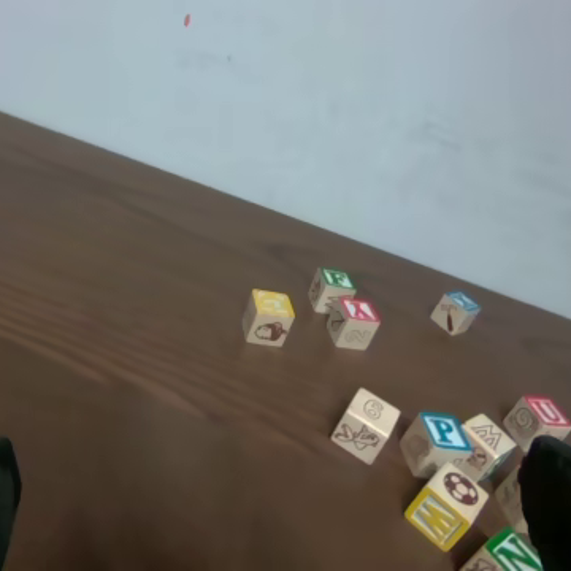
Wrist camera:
**If a laser pointer held at the pale yellow-faced cube at pixel [267, 322] put its dot on the plain-faced cube at pixel [365, 425], in which direction across the image was it shining, right or left?**
right

**If the blue-faced cube at pixel [436, 443] had been mistakenly moved to exactly where the pale yellow-faced cube at pixel [267, 322] is, which way would it need to go back in the image, left or right?**
right

**When a scanner sweeps this picture from top to bottom, does it reach the pale yellow-faced cube at pixel [267, 322] earlier than the plain-faced cube at pixel [365, 425]?**
yes

